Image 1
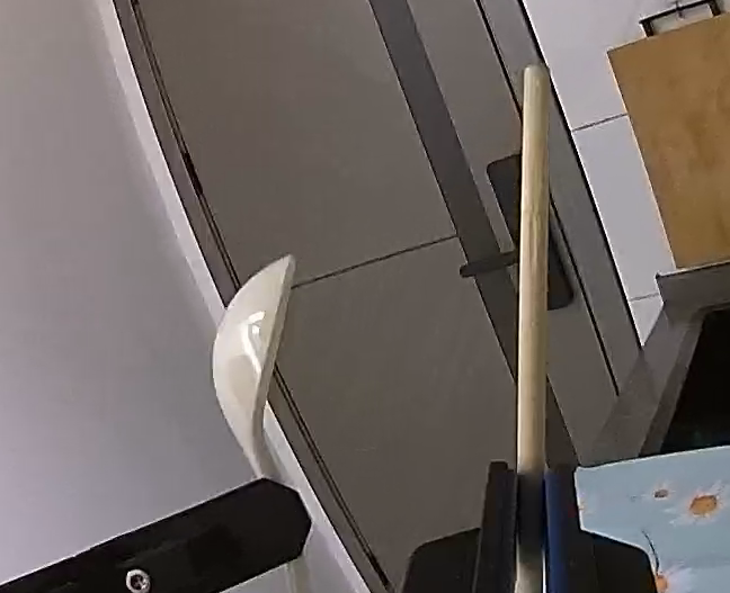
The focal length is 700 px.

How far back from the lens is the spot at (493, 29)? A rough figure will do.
1.1 m
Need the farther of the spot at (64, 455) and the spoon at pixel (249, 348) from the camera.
the spot at (64, 455)
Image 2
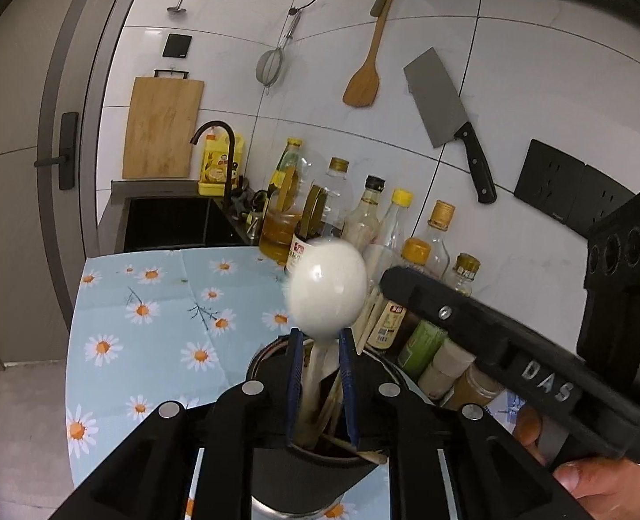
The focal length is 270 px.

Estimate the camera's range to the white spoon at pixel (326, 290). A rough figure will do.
0.1 m
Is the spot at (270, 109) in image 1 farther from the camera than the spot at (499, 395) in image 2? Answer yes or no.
yes
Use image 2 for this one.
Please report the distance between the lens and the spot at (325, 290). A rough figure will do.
0.1 m
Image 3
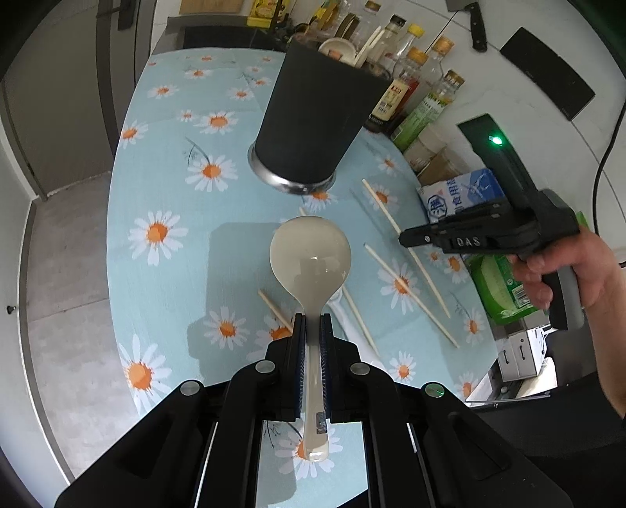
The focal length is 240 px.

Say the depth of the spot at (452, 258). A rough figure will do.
0.3 m
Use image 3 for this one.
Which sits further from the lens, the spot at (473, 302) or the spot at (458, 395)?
the spot at (473, 302)
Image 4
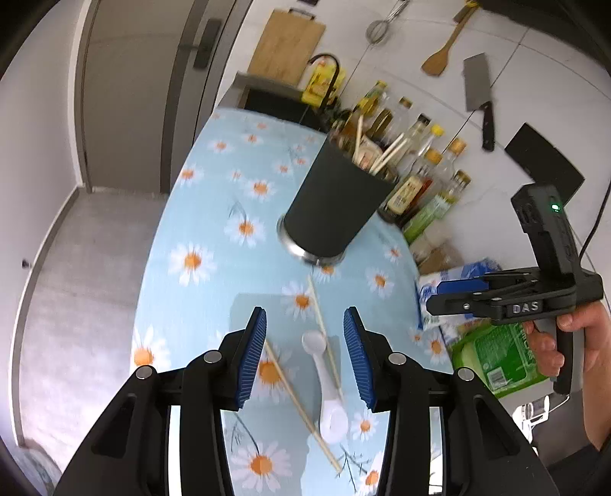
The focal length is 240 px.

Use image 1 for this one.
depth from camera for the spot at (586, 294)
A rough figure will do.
1.2 m
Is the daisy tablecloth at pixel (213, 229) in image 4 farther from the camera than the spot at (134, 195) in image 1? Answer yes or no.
no
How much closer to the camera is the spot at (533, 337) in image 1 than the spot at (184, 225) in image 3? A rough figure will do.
0.1 m
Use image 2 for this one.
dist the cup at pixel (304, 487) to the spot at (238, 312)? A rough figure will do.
0.3 m
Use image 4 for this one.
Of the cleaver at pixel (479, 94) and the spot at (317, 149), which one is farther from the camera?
the spot at (317, 149)
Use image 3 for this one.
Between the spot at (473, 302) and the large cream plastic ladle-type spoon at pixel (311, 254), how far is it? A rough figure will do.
0.3 m
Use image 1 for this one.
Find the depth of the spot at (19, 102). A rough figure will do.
1.4 m
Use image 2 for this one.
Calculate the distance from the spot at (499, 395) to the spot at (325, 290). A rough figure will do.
0.3 m
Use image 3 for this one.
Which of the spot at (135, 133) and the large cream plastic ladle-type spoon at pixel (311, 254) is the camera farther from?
the spot at (135, 133)
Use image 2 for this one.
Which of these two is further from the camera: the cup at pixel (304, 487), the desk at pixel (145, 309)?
the desk
